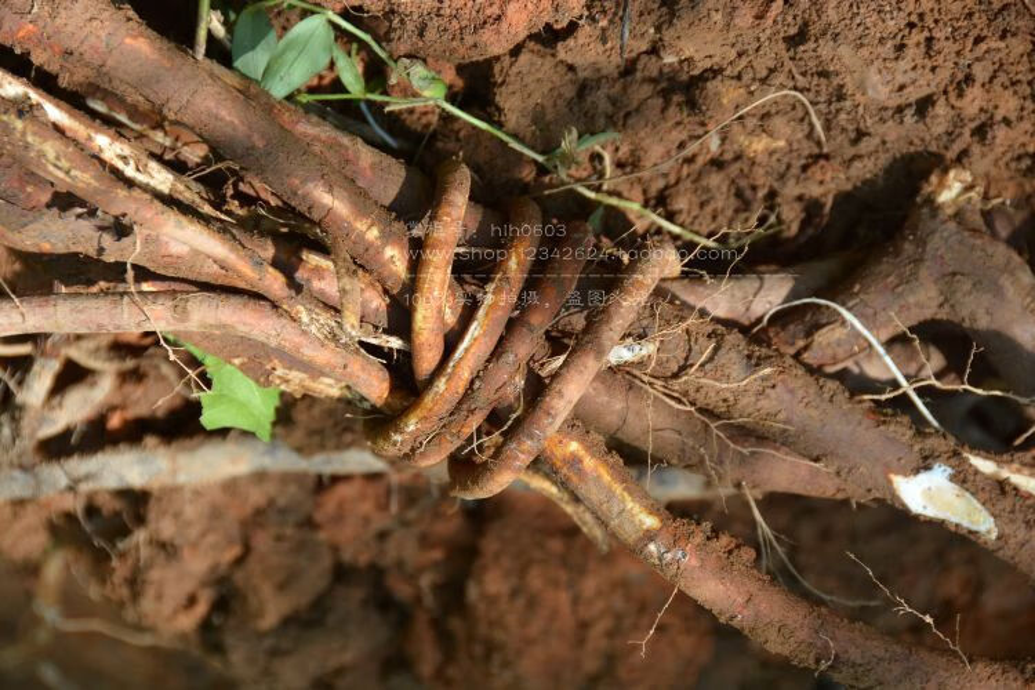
Give me the range from the camera to the root located at (566, 380). Measure in inches. No need to be exact. Number only. 15
Find the real distance, not the image one, between the green leaf located at (235, 399) and the root located at (566, 380). Measure in inches. No need to be exact. Number only. 5
what depth is the green leaf located at (235, 399) at
Measure in inches. No need to be exact. Number only. 16
How far away does point (162, 311) sit from the point where this was shot (inches)? No need to be exact. Number only. 14
Report the point-to-point distance between point (162, 311) and point (824, 445). Measure in inches. No need to be exact. Number only. 9
what depth is point (824, 445) at
Measure in inches. No need to be exact. Number only. 16
Guess how far point (801, 338) is from the lens. Measure in inches. No need to be exact. Number only. 16
